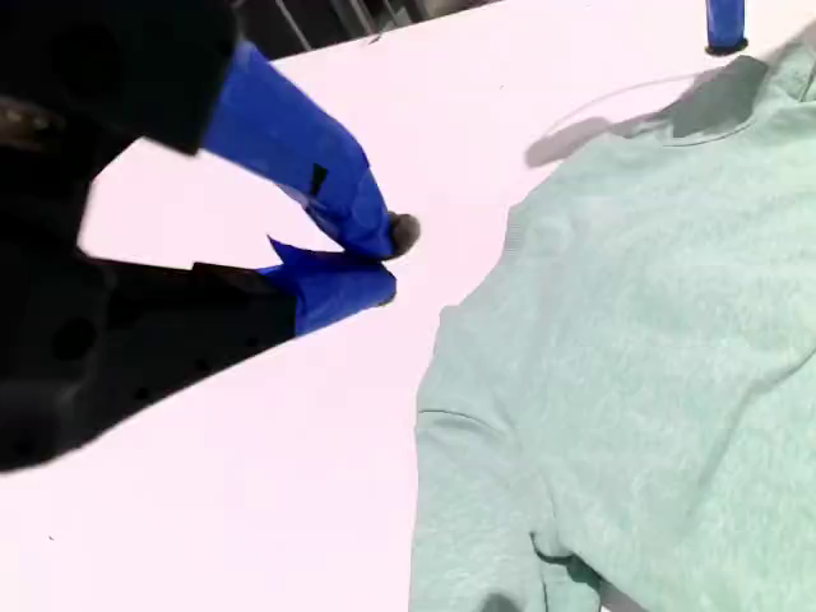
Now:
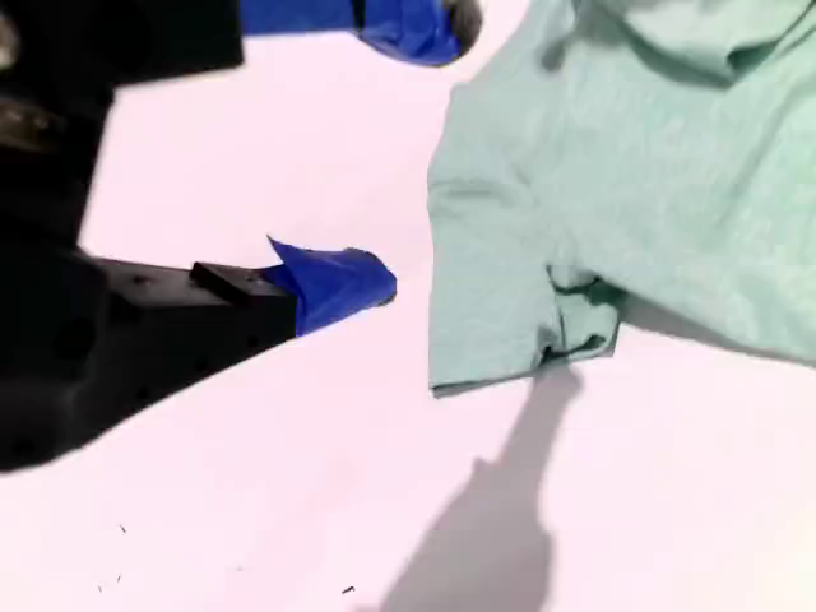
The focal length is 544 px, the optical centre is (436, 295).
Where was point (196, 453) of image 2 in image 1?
[197, 508]
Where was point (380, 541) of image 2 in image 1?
[371, 594]
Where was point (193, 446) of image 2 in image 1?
[193, 502]
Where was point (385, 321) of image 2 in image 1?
[385, 390]
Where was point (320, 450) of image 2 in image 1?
[318, 508]
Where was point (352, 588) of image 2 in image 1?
out of view
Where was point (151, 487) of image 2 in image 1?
[148, 541]
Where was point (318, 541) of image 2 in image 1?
[311, 594]
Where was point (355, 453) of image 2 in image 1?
[351, 511]
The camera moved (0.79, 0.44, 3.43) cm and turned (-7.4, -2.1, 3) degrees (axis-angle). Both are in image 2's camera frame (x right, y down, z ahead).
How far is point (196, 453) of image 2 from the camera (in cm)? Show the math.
In image 1: (197, 508)
Lens distortion: too large to triangulate
Depth by eye ~ 24.4 cm
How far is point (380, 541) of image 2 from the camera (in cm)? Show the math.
In image 1: (371, 594)
Lens distortion: too large to triangulate
Depth by eye ~ 17.6 cm
